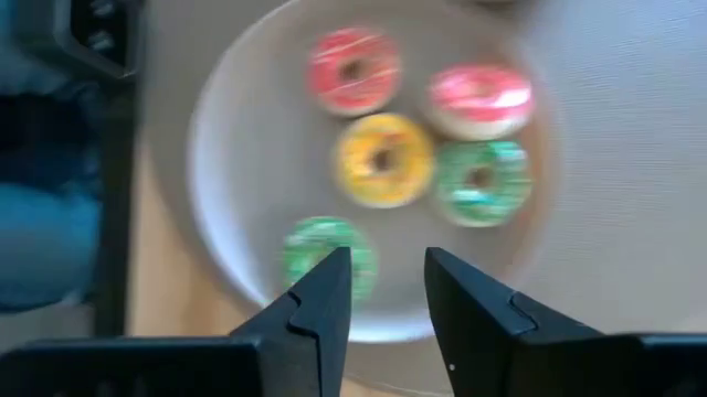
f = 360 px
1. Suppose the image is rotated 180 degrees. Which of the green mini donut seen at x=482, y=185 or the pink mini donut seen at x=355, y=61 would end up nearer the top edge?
the green mini donut
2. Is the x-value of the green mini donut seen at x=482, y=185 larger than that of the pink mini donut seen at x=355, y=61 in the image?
yes
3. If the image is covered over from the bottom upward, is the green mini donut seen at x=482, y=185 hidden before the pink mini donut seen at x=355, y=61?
yes
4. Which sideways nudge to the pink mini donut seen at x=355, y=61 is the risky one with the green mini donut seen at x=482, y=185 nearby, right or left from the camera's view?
right
